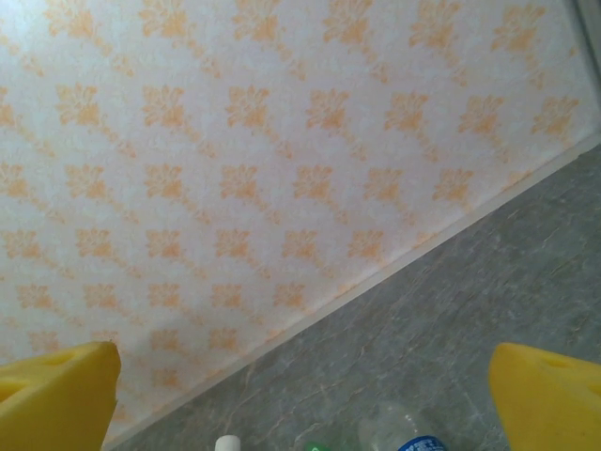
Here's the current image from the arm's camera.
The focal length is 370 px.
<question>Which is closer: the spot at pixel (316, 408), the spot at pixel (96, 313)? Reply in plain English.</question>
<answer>That's the spot at pixel (316, 408).</answer>
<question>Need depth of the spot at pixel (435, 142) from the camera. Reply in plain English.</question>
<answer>Approximately 46.0 cm.</answer>
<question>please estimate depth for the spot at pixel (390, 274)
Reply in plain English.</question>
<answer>Approximately 52.7 cm.</answer>
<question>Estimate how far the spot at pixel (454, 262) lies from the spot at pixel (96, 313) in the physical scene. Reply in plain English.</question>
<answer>It's about 52.6 cm.</answer>
